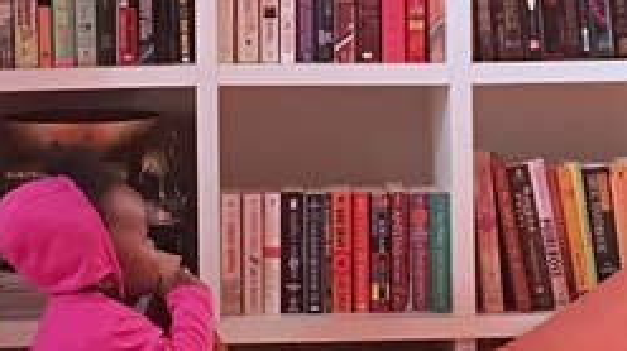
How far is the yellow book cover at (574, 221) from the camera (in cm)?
410.2
